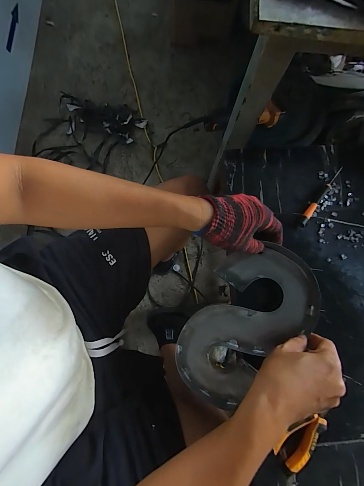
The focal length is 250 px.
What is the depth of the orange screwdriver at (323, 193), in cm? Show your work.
Edges: (342, 168), (299, 225)
Real span across the line of sight ~ 12.6 cm
Span in pixels = sqrt((342 - 299)**2 + (225 - 168)**2) = 71 px
Depth = focal length * real span / span in pixels = 250 * 12.6 / 71 = 44.4 cm
